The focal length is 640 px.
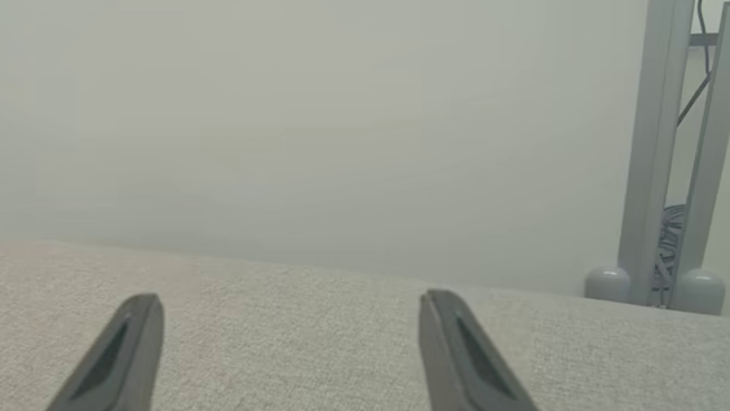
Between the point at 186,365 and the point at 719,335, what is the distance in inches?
10.15

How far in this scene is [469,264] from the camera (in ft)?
2.19

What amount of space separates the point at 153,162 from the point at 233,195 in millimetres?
106

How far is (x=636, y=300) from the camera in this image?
2.080 ft

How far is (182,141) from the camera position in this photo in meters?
0.70

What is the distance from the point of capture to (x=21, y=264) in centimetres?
44.2

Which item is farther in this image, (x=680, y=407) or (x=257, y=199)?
(x=257, y=199)

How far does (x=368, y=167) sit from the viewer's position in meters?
0.65

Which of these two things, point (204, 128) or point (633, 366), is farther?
point (204, 128)

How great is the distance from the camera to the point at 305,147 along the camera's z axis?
0.66 m

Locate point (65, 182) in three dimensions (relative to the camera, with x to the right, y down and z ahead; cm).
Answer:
(-38.1, -2.8, 77.9)

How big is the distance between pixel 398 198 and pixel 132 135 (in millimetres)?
317

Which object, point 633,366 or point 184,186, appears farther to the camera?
point 184,186

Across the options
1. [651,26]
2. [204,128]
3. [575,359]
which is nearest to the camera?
[575,359]

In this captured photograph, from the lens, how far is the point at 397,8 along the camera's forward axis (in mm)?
579

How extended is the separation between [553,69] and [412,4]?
5.20 inches

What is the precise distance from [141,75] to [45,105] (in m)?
0.15

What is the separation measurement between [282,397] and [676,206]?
1.483 feet

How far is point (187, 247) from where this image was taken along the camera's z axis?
2.507ft

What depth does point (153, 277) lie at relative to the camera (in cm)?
40.9

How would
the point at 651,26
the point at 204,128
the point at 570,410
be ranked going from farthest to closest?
the point at 204,128 → the point at 651,26 → the point at 570,410

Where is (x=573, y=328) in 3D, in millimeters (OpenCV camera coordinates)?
(103, 62, 338)

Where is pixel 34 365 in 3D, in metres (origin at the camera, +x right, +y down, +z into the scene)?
(-0.165, 0.081, 0.303)
